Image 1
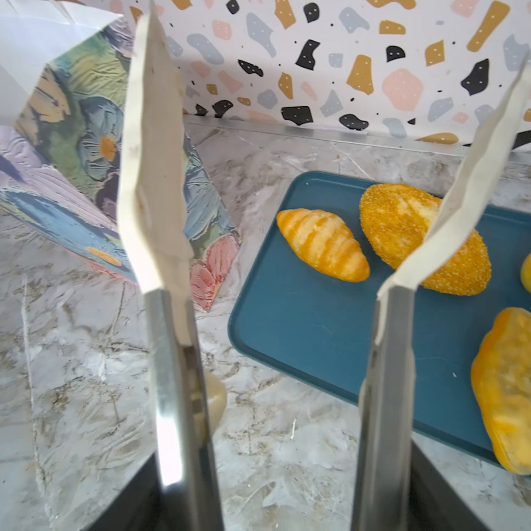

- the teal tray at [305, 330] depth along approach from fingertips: 217 millimetres
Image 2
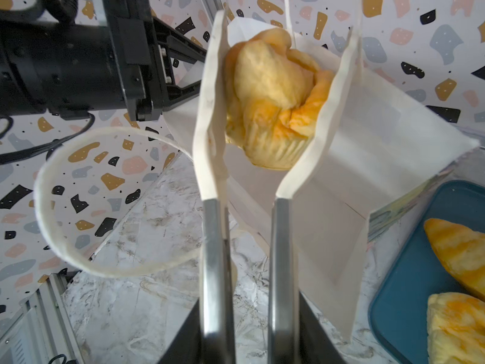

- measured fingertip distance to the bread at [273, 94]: 91 millimetres
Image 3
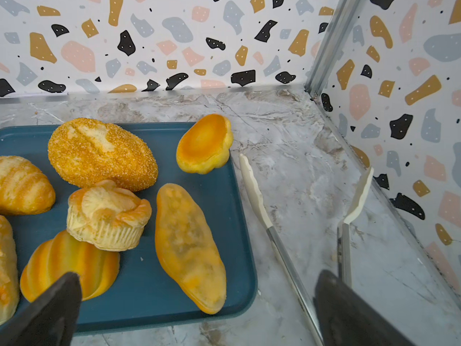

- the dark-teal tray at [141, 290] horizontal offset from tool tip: Left by 58 millimetres
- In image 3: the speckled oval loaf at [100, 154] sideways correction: Left by 119 millimetres
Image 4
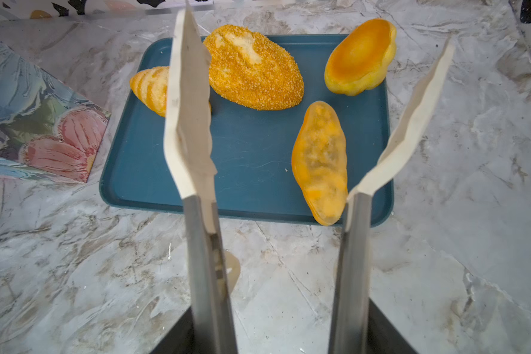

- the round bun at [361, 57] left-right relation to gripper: Right
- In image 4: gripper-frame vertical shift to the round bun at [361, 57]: Up by 99 millimetres
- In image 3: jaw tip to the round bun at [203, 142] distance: 249 millimetres
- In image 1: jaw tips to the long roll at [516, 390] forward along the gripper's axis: 121 millimetres
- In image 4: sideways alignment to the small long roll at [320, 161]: Right by 43 millimetres
